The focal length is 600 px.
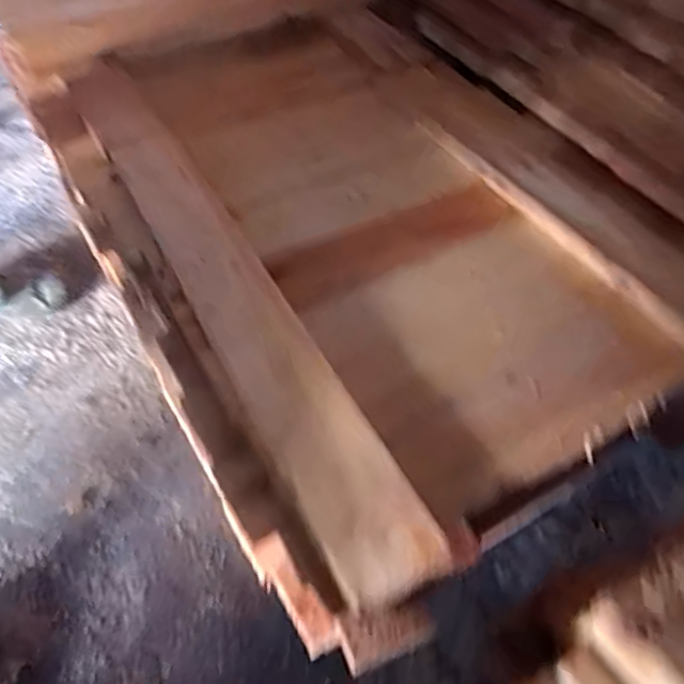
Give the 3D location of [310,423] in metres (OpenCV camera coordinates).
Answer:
(-0.023, 0.059, 0.436)

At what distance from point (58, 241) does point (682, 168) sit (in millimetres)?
906

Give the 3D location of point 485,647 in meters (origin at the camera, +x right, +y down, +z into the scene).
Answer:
(0.155, 0.329, 0.650)

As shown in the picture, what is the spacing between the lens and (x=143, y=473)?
2.467ft

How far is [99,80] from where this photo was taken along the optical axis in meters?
0.69

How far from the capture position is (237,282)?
1.692 ft

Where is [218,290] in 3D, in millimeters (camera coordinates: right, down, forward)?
(-105, -44, 511)

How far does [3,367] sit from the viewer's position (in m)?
0.84

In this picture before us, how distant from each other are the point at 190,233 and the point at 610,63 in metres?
0.47

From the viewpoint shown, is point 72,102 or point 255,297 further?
point 72,102

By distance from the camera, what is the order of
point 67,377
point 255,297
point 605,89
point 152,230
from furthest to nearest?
point 67,377
point 605,89
point 152,230
point 255,297

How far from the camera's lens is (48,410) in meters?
0.80

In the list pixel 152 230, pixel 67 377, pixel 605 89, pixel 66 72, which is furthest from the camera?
pixel 67 377

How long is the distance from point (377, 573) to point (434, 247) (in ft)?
1.07

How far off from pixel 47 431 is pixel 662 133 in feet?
2.60

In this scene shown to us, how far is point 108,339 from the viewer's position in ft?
2.88

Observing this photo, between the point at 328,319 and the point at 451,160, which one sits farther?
the point at 451,160

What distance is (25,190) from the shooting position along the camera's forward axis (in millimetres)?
1068

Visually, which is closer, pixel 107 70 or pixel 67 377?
pixel 107 70

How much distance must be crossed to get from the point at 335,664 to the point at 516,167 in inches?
22.12

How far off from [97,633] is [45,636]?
5.2 cm

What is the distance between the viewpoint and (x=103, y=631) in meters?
0.64

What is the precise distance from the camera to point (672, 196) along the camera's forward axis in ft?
1.99
